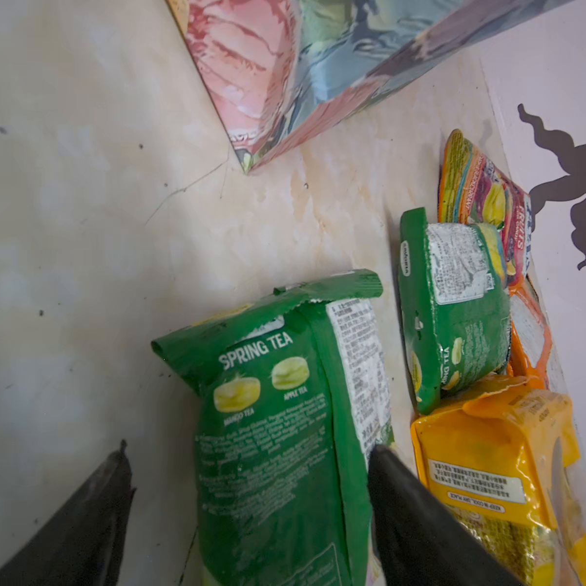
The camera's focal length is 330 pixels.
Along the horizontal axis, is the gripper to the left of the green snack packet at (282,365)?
Yes

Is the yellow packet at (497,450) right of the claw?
Yes

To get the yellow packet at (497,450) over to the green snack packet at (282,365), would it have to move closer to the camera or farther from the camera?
Closer

